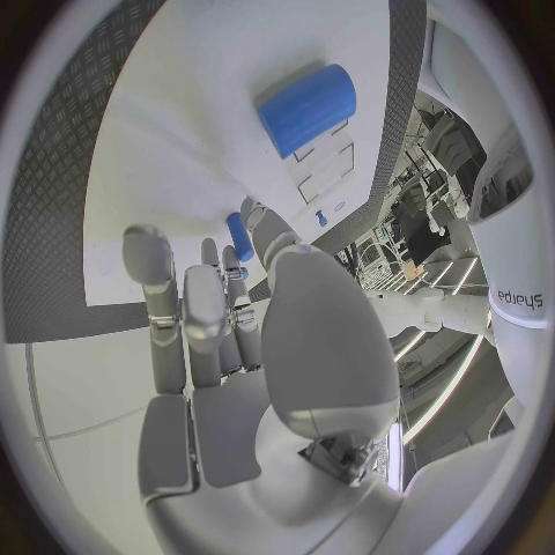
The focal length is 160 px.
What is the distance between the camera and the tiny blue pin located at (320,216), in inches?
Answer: 9.1 inches.
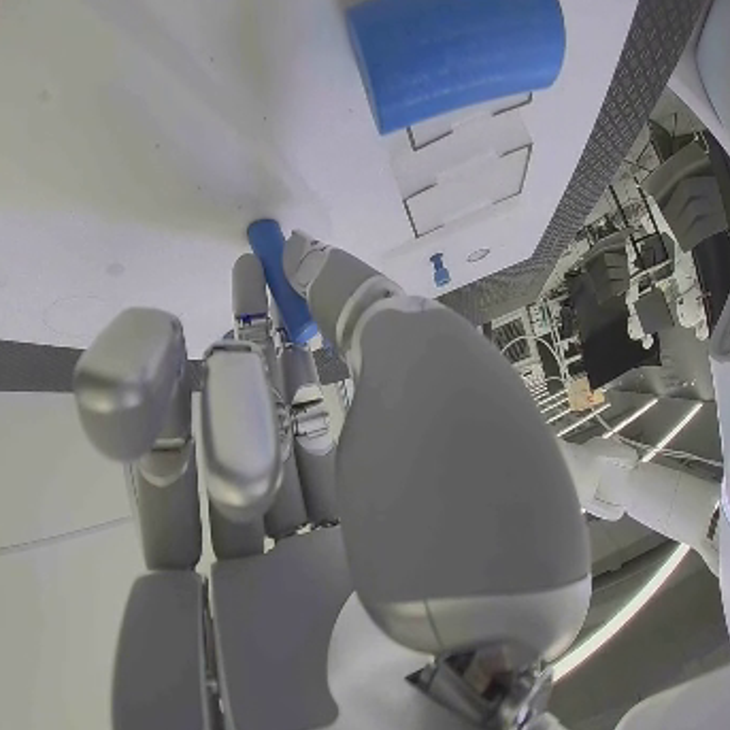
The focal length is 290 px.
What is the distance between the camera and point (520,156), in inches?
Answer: 4.5 inches.
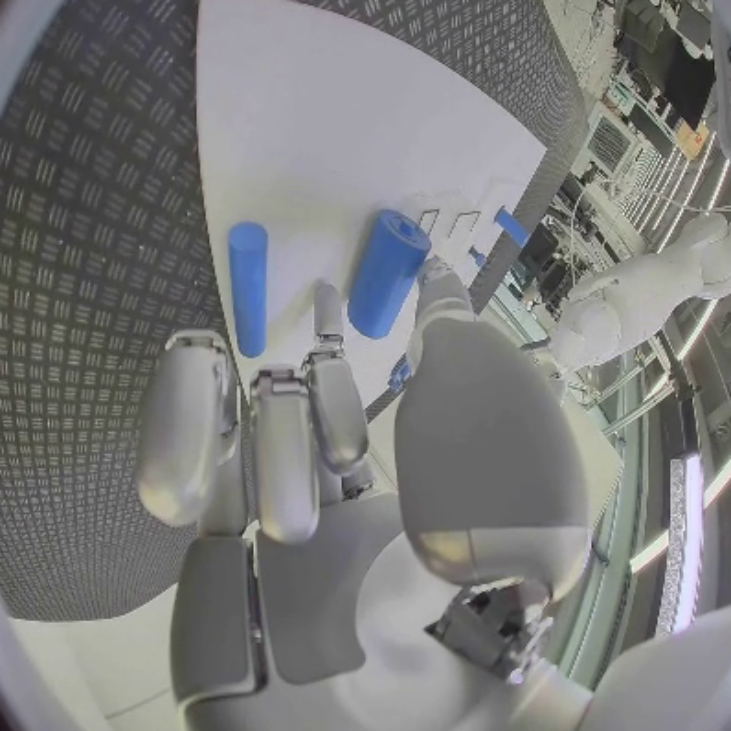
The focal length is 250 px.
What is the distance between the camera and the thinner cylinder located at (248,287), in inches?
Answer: 3.4 inches.
